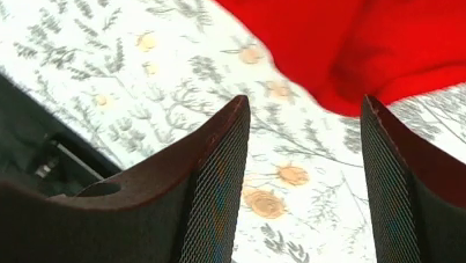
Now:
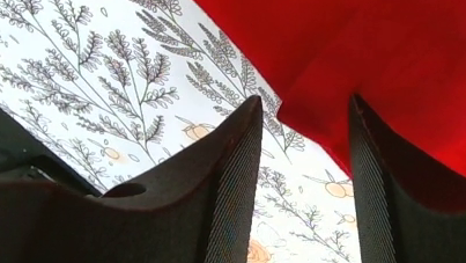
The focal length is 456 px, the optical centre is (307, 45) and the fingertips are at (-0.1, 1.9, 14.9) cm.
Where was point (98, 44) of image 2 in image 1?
out of view
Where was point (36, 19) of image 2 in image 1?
out of view
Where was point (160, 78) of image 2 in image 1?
out of view
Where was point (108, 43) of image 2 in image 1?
out of view
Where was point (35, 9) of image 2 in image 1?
out of view
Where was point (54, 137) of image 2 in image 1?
[60, 102]
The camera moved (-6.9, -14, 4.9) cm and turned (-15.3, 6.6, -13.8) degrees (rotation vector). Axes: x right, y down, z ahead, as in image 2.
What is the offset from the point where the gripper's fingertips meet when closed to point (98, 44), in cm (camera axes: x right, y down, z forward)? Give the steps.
Match in image 1: out of view, so can't triangulate
Depth by eye: about 18.6 cm
Right of the camera = (x - centre x) * depth / focal length = (98 - 307) * 18.6 / 456 = -8.5 cm
Down from the camera = (y - centre y) * depth / focal length = (44 - 45) * 18.6 / 456 = 0.0 cm
From the fingertips = (right, down, depth) - fingertips = (-8.5, 0.0, 18.6) - (-0.1, 1.9, 14.9) = (-8.4, -1.9, 3.7) cm
If I closed now, would that point be between the fingertips? no
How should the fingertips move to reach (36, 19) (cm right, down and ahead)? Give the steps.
Match in image 1: out of view, so can't triangulate
Depth by eye: about 18.6 cm
Right of the camera: about -11.2 cm
Down from the camera: about -1.1 cm
From the fingertips = (right, down, depth) - fingertips = (-11.2, -1.1, 18.6) - (-0.1, 1.9, 14.9) = (-11.1, -3.0, 3.7) cm
If I closed now, would that point be between the fingertips? no
